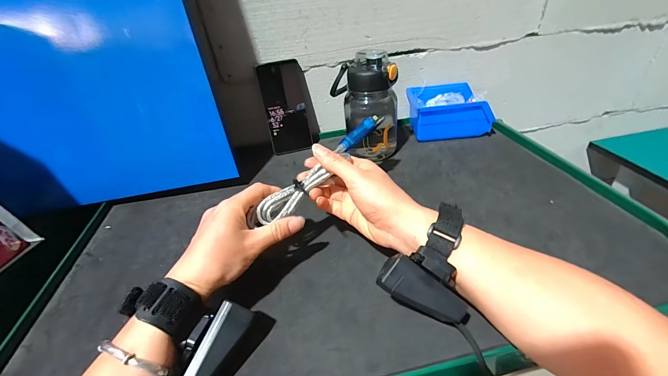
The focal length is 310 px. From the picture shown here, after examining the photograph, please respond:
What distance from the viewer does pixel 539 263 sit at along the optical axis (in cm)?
25.3

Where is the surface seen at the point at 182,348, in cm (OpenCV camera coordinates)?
(-11.9, 12.6, 24.5)

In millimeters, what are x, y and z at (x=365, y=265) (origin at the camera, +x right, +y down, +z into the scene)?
(35, 87, 353)

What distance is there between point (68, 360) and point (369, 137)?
450mm

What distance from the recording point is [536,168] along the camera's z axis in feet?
1.57

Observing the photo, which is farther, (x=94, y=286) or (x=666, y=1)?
(x=666, y=1)

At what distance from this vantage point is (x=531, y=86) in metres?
0.67

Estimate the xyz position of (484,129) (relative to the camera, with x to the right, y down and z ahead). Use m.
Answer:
(0.269, -0.104, 0.561)

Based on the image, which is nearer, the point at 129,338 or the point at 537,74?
the point at 129,338

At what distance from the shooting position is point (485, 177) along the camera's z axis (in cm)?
47.2

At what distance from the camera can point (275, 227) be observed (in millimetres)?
313

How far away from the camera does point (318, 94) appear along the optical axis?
595 millimetres

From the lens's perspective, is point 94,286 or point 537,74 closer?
point 94,286

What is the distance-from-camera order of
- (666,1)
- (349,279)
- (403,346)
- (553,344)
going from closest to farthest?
(553,344) < (403,346) < (349,279) < (666,1)

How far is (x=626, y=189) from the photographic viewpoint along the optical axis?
745 mm

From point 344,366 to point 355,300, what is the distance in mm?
65

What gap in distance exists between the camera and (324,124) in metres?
0.63

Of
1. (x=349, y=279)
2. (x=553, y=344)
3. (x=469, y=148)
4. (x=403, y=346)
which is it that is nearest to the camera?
(x=553, y=344)

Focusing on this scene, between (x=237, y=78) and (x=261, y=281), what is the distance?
0.36m

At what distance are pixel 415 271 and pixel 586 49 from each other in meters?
0.69

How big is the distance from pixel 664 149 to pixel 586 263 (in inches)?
25.80

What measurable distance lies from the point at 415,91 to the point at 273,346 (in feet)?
1.69

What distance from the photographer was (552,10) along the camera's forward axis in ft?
1.94
